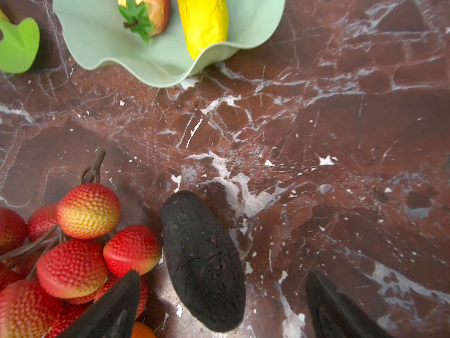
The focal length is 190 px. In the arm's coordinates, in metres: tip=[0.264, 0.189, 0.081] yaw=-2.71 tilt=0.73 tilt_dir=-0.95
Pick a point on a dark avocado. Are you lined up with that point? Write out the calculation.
Dark avocado: at (200, 251)
Spot straight below the gripper: (226, 266)
Gap right in the image ≈ -0.016 m
Gap up in the image ≈ 0.008 m
Image right, in the arm's axes = (cos(yaw), sin(yaw)) = (cos(-2.71), sin(-2.71)) = (-0.908, -0.418)
Image up, in the arm's axes = (-sin(yaw), cos(yaw)) = (0.418, -0.908)
Move = gap right × image right + gap up × image up = -0.016 × (-0.908, -0.418) + 0.008 × (0.418, -0.908) = (0.018, -0.001) m
Target = tip + move = (0.264, 0.189) + (0.018, -0.001) = (0.282, 0.188) m
Length of the move = √(0.018² + (-0.001)²) = 0.018 m
Lined up (within 0.02 m)? 0.018 < 0.02, so yes
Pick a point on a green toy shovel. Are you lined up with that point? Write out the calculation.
Green toy shovel: at (15, 51)
Spot straight below the gripper: (226, 266)
Gap right in the image ≈ -0.283 m
Gap up in the image ≈ 0.231 m
Image right, in the arm's axes = (cos(yaw), sin(yaw)) = (cos(-2.71), sin(-2.71)) = (-0.908, -0.418)
Image up, in the arm's axes = (-sin(yaw), cos(yaw)) = (0.418, -0.908)
Move = gap right × image right + gap up × image up = -0.283 × (-0.908, -0.418) + 0.231 × (0.418, -0.908) = (0.354, -0.091) m
Target = tip + move = (0.264, 0.189) + (0.354, -0.091) = (0.618, 0.098) m
Length of the move = √(0.354² + (-0.091)²) = 0.366 m
Lined up (within 0.02 m)? 0.366 ≥ 0.02, so no
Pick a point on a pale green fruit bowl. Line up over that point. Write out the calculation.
Pale green fruit bowl: at (101, 44)
Spot straight below the gripper: (226, 266)
Gap right in the image ≈ -0.112 m
Gap up in the image ≈ 0.173 m
Image right, in the arm's axes = (cos(yaw), sin(yaw)) = (cos(-2.71), sin(-2.71)) = (-0.908, -0.418)
Image up, in the arm's axes = (-sin(yaw), cos(yaw)) = (0.418, -0.908)
Move = gap right × image right + gap up × image up = -0.112 × (-0.908, -0.418) + 0.173 × (0.418, -0.908) = (0.174, -0.110) m
Target = tip + move = (0.264, 0.189) + (0.174, -0.110) = (0.438, 0.079) m
Length of the move = √(0.174² + (-0.110)²) = 0.206 m
Lined up before moving (within 0.02 m)? 0.206 ≥ 0.02, so no
